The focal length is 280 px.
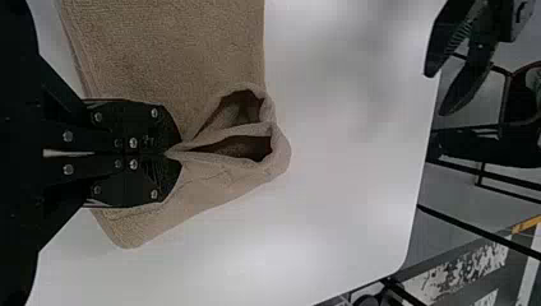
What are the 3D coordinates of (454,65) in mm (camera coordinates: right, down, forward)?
(1290, -618, 1966)

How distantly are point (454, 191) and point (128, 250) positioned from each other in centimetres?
271.0

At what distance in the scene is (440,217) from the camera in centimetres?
163.8

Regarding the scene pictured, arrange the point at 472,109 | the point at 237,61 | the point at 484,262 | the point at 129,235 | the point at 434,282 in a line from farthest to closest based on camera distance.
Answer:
the point at 484,262 > the point at 434,282 > the point at 472,109 > the point at 237,61 > the point at 129,235

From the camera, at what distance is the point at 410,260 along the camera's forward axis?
221.8 cm

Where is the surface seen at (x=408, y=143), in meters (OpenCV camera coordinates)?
(0.242, -0.015, 0.497)

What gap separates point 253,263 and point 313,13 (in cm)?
33.6

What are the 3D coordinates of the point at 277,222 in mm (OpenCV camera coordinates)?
(4, 97, 382)

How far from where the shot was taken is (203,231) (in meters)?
0.328

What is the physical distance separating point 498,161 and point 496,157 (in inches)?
0.96

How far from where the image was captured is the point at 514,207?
10.305 feet

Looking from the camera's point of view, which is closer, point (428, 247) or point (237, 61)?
point (237, 61)

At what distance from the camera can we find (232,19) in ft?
0.938

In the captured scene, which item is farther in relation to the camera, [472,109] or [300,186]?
[472,109]

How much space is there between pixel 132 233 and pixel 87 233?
4.5cm

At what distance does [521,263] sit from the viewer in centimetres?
370.3

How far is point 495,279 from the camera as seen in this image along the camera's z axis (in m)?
3.328

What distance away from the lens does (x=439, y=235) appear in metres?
2.375

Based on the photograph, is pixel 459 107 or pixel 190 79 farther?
pixel 459 107

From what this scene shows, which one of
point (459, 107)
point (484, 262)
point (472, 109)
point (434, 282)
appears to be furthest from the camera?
point (484, 262)

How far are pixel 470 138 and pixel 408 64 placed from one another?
5.408 feet

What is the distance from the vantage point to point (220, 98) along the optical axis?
0.949ft

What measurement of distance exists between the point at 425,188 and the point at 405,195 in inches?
73.66
